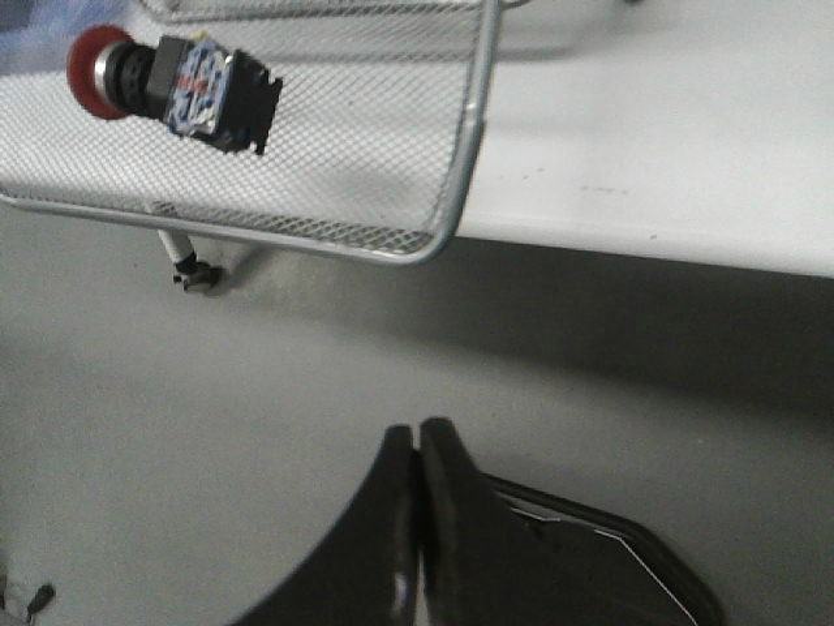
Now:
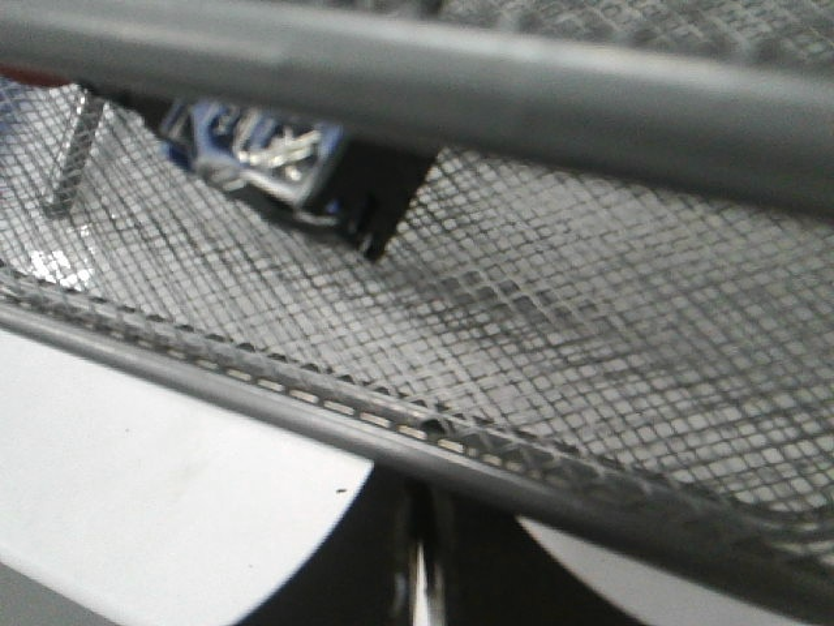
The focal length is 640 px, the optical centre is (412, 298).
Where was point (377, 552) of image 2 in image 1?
on the gripper
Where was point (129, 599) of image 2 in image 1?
[253, 188]
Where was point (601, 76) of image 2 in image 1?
out of view
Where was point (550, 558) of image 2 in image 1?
on the gripper
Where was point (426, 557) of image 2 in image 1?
on the gripper
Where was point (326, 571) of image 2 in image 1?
on the gripper
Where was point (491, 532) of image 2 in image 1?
on the gripper
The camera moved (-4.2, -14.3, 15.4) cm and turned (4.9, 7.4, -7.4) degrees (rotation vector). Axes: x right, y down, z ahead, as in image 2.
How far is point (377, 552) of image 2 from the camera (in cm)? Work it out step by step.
Match in image 1: it moves with the camera, so can't triangulate
Depth ≈ 7.4 cm
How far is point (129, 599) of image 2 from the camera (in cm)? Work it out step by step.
Match in image 1: (253, 188)
Lens distortion: small
Without the rotation = (253, 188) rotated by (-4.9, -7.4, 7.4) degrees = (177, 215)
Parallax in y = 215 - 599 = -384 px
Pixels from centre = 215 - 298 = -83 px
Depth = (focal length * move down - pixels from centre * move ahead) / parallax = (640 * (-14.3) - (-83) * 15.4) / (-384) = (-9152 - (-1278.2)) / (-384) = -7873.8 / (-384) = 20.5 cm
